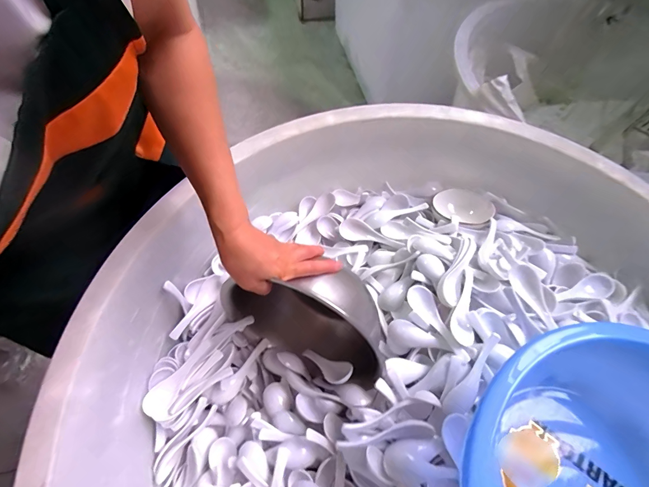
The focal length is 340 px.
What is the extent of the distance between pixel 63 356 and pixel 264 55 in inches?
84.80

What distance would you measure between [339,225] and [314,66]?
5.049ft

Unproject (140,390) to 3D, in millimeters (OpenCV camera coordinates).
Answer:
(-254, 203, 466)

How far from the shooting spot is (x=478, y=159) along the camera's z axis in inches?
24.55

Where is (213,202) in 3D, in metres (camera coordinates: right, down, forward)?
(-0.117, -0.043, 0.353)

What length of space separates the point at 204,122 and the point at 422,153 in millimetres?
374

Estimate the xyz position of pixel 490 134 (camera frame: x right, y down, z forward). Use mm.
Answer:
(282, -186, 575)

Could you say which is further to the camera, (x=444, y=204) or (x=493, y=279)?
(x=444, y=204)

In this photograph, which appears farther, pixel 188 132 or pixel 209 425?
pixel 209 425

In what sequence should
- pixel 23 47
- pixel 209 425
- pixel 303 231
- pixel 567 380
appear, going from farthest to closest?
pixel 303 231 > pixel 209 425 > pixel 567 380 > pixel 23 47

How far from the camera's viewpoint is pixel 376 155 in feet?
2.08

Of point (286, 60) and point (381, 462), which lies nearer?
point (381, 462)

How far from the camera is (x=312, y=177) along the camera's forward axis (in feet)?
2.34

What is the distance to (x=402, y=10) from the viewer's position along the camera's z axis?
1.30 meters

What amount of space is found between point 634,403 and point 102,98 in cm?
60.5

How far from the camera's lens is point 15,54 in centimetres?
17.4

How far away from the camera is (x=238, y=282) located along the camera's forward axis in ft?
1.26

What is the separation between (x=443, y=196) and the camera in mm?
647

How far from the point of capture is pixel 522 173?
1.940 feet

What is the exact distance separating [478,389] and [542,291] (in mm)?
161

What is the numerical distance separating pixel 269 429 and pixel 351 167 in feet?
1.56

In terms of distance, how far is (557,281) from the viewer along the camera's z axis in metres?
0.53

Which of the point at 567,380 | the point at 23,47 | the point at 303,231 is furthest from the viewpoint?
the point at 303,231
